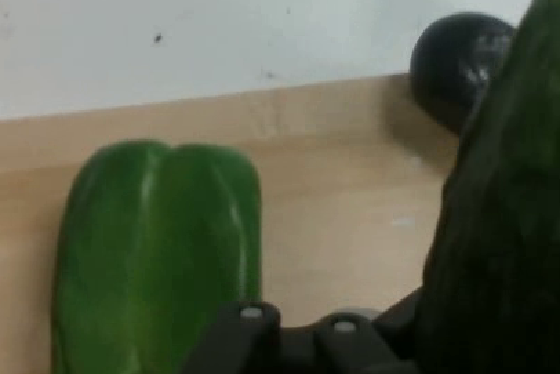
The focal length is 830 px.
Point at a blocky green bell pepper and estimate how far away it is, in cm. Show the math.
Location: (155, 286)
Opposite edges: (55, 265), (262, 279)
Size in the image = √((262 - 55)² + (279 - 265)²) = 207 px
Real size ≈ 6.1 cm
Depth = focal length · real size / size in the image = 830 · 6.1 / 207 = 24.5 cm
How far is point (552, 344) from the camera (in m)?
0.109
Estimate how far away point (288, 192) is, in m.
0.312
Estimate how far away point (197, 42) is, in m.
0.340
